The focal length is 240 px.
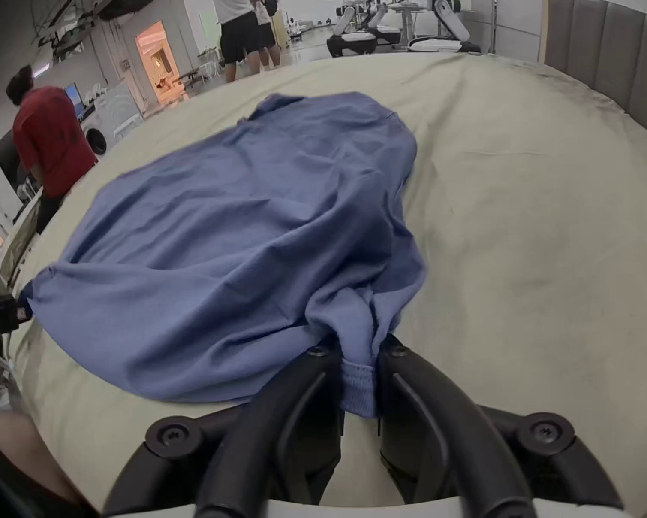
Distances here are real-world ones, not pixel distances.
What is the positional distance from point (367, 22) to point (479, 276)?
5.203 metres

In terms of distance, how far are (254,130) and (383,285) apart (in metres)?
0.299

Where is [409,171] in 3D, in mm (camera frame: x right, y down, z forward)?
(75, -77, 196)

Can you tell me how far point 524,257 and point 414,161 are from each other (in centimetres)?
13.2

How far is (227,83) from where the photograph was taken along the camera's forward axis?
2.225m

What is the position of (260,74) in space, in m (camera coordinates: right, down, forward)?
(-0.263, -0.669, 0.722)

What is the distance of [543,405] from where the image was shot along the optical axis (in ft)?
0.254

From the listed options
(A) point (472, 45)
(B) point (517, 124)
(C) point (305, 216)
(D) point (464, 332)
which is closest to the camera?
(D) point (464, 332)

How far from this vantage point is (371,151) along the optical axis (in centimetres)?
20.6

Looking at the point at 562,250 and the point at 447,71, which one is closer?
the point at 562,250

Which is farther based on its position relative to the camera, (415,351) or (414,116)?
(414,116)

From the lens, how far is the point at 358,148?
0.217 metres

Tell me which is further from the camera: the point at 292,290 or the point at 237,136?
the point at 237,136

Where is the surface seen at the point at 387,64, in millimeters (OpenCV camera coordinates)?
(153, -508, 487)

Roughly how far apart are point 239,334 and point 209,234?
9.6cm

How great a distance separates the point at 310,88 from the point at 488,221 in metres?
0.456

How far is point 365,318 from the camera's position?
0.373 feet

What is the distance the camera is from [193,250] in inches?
7.72

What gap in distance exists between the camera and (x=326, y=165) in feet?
0.682

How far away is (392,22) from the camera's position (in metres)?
3.058

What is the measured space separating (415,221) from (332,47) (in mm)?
3894

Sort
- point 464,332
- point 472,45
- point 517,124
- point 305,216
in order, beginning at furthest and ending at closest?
point 472,45, point 517,124, point 305,216, point 464,332

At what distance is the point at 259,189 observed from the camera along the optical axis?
21.6 centimetres
